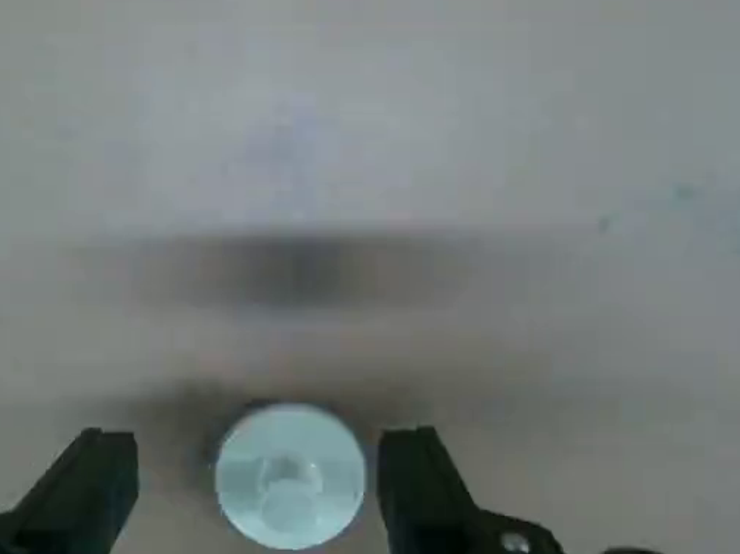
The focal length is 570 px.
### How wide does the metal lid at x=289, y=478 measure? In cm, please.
6.2 centimeters

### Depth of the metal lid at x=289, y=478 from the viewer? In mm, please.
233 millimeters

